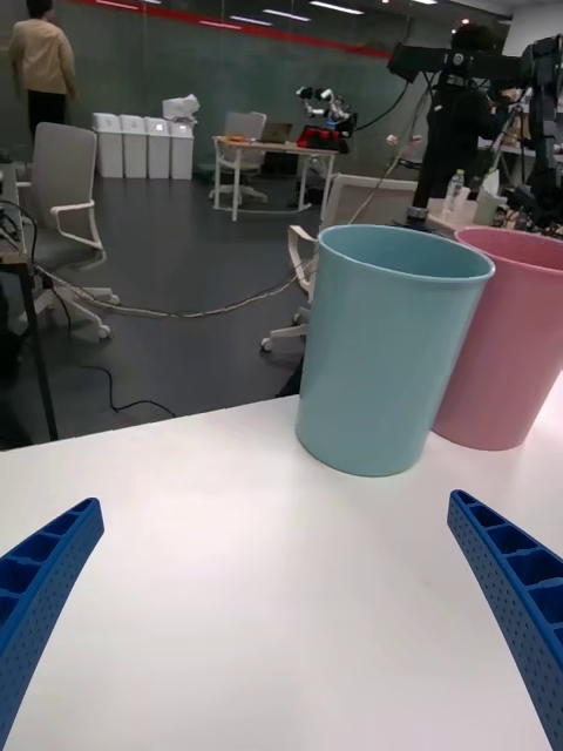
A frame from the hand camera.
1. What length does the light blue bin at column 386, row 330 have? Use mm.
264 millimetres
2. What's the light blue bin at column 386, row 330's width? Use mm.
142 millimetres
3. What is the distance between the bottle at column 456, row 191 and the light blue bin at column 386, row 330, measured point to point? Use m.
2.340 metres
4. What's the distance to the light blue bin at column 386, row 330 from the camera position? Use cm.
39.2 centimetres
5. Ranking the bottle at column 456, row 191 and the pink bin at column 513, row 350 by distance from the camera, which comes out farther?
the bottle
